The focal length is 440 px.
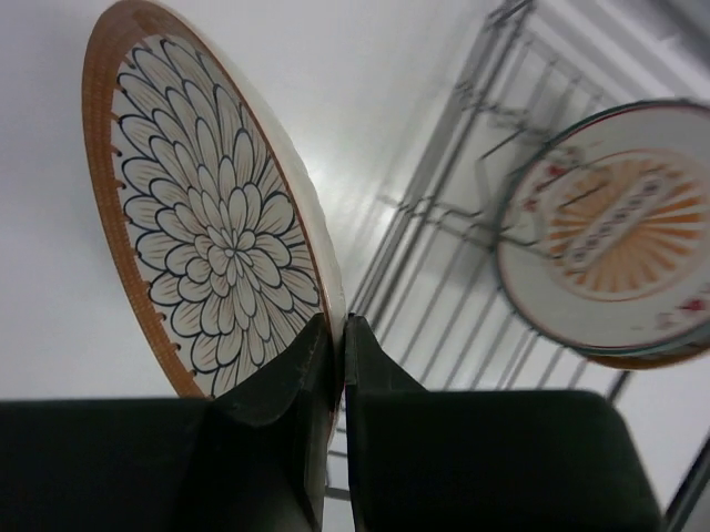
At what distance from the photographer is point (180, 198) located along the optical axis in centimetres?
20.9

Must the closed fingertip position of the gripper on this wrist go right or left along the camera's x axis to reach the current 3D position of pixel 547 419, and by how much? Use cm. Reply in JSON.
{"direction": "right", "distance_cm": 2.1}

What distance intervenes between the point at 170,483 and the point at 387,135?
1.201 feet

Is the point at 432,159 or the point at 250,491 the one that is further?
the point at 432,159

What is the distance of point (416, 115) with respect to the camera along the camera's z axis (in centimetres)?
37.4

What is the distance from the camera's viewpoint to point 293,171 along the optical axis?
0.136 meters

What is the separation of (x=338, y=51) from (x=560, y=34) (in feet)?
0.703

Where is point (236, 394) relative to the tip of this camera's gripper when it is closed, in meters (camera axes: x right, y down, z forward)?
(-0.016, 0.005, -0.070)

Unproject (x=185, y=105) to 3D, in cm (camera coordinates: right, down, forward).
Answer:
(-7.1, -6.5, 17.6)

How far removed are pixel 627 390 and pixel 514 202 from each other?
35.1 centimetres

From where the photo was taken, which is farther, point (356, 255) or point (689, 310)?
point (356, 255)

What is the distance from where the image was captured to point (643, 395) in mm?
587

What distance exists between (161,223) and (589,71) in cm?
41.6

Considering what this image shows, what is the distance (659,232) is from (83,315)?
0.435m

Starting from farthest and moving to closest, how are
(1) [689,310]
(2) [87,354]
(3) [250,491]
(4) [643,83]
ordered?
1. (4) [643,83]
2. (2) [87,354]
3. (1) [689,310]
4. (3) [250,491]

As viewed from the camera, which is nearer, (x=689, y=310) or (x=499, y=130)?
(x=689, y=310)

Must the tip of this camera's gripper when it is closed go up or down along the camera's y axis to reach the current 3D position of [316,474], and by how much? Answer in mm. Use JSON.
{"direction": "down", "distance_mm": 23}

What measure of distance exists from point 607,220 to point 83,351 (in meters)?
0.428

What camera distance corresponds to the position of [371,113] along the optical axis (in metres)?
0.362

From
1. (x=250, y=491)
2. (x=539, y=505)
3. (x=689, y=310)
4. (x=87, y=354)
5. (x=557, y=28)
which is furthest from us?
(x=557, y=28)

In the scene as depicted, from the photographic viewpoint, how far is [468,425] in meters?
0.032

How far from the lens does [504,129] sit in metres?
0.403

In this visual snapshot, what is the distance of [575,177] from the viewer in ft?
1.204

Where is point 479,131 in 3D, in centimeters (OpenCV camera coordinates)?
(11.0, -12.4, 39.6)

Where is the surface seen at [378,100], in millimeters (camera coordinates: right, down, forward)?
(16, -138, 361)

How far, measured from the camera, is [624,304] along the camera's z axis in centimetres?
31.3

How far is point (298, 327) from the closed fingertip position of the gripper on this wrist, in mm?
29
